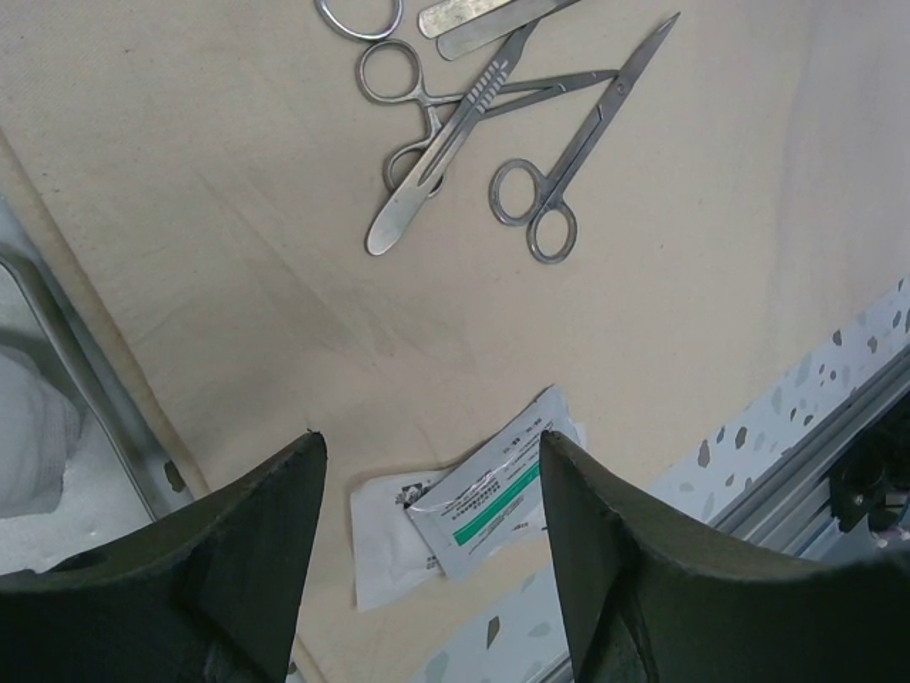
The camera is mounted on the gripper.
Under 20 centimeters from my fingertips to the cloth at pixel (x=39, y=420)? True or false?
true
